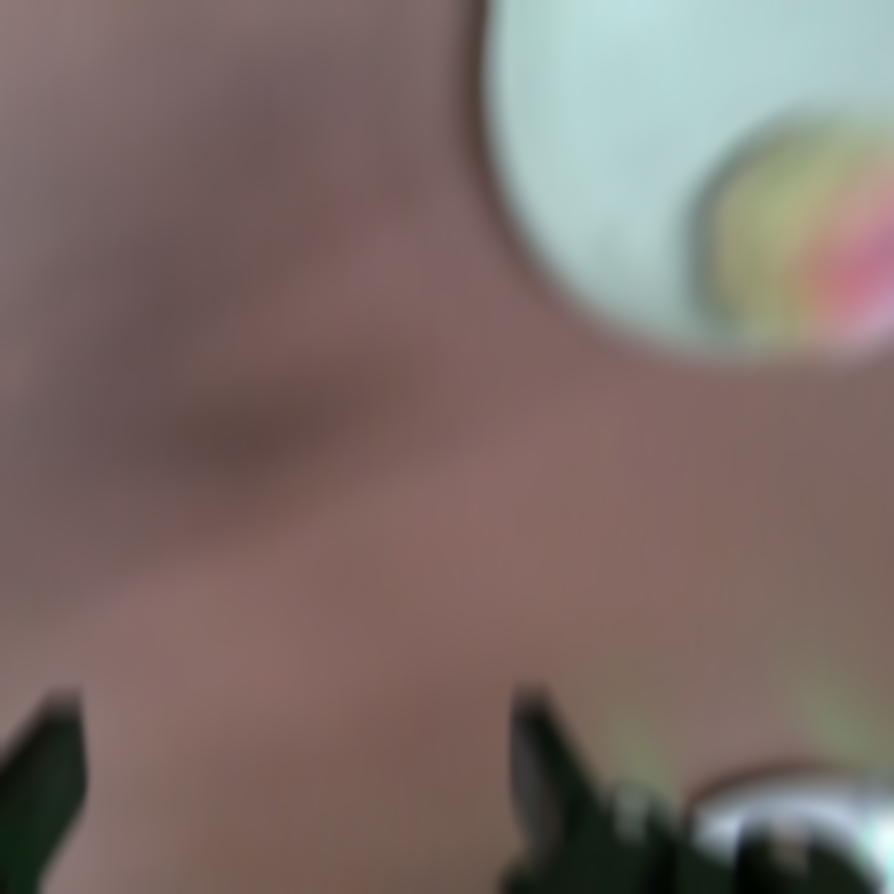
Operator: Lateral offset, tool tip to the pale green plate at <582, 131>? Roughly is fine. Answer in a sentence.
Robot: My estimate is 95 millimetres to the right.
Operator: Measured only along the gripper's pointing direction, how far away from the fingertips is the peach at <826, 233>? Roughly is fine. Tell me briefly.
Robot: About 100 millimetres along the axis.
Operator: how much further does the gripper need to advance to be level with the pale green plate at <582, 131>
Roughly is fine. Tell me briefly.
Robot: Around 105 millimetres to go.
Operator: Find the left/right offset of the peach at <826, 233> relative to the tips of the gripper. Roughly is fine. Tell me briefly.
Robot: Maybe 180 millimetres to the right.
